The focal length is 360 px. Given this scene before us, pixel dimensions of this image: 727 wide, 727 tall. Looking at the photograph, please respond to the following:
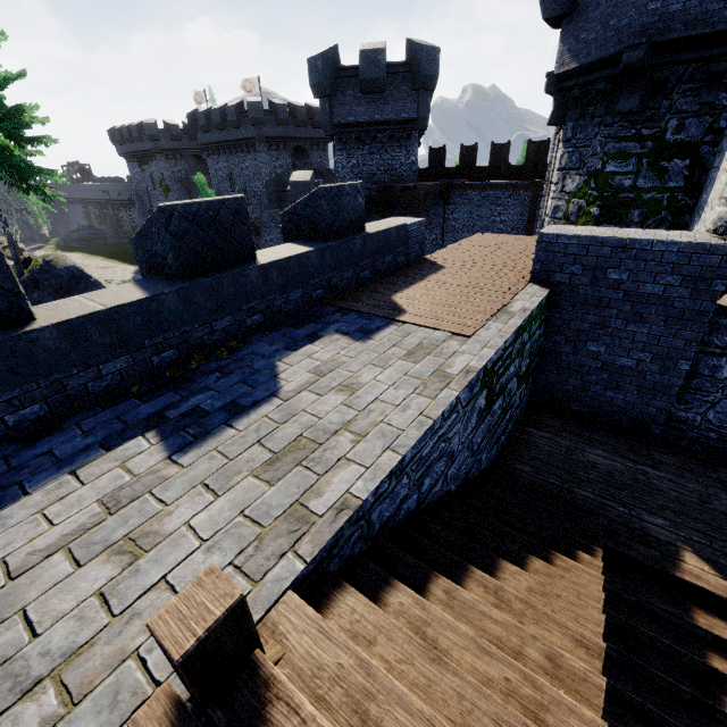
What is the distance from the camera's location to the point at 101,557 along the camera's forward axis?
2615 mm

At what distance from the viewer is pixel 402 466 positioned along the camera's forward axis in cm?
339

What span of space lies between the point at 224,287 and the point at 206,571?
14.1ft

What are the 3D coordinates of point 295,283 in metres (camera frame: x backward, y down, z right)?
(-6.42, -1.41, -1.19)

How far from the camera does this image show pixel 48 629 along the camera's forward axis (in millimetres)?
2195

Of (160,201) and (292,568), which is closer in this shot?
(292,568)

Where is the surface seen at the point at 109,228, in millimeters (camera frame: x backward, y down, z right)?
(-68312, -25297, -47712)

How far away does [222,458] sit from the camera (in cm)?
342

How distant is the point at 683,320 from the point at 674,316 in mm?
156

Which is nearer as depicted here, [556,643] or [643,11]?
[556,643]

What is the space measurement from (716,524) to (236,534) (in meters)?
7.27

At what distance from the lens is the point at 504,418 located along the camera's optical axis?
6844 millimetres

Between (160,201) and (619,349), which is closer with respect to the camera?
(619,349)

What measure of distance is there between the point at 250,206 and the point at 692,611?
43919 millimetres

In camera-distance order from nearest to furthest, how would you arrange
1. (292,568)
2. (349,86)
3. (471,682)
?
1. (471,682)
2. (292,568)
3. (349,86)

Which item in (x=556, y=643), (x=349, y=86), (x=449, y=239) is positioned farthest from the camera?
(x=449, y=239)

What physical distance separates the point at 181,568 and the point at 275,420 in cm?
167

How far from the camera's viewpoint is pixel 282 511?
289 centimetres

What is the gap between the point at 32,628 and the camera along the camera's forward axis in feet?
7.28

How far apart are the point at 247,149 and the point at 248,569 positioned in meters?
42.4

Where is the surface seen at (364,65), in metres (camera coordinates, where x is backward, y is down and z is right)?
(-19.02, -15.60, 0.03)

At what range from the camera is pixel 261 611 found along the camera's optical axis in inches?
88.2

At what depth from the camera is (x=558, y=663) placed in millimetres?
2422
